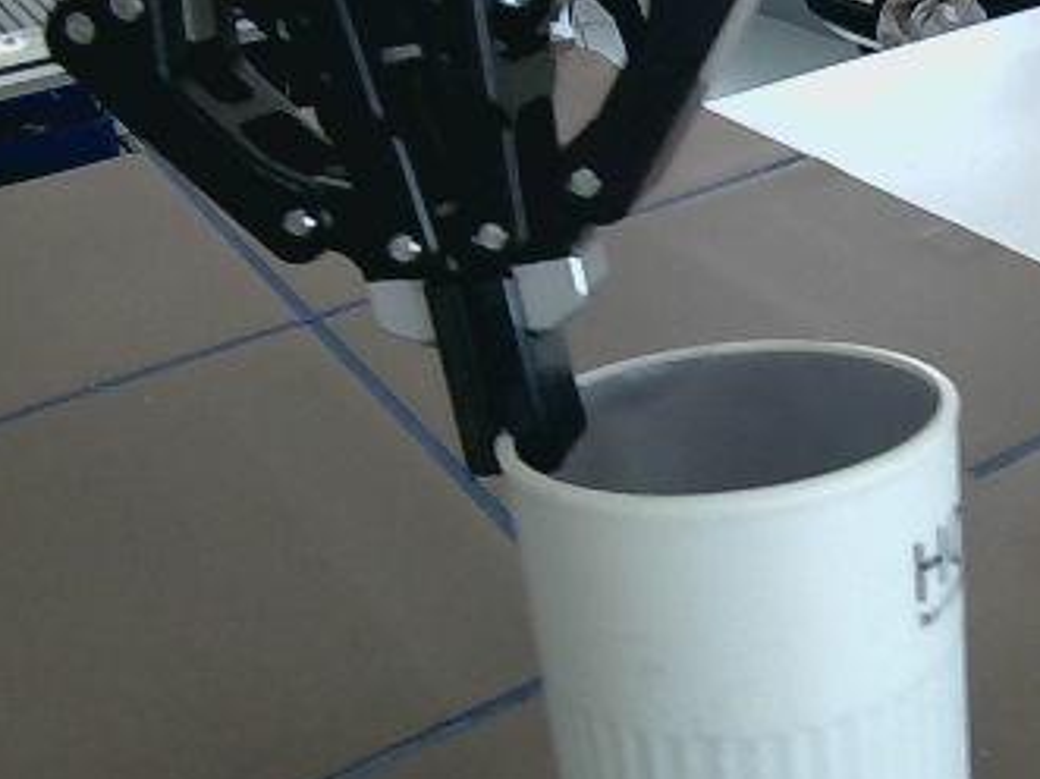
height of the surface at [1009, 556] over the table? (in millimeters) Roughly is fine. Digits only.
0
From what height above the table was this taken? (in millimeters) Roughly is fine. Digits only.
424
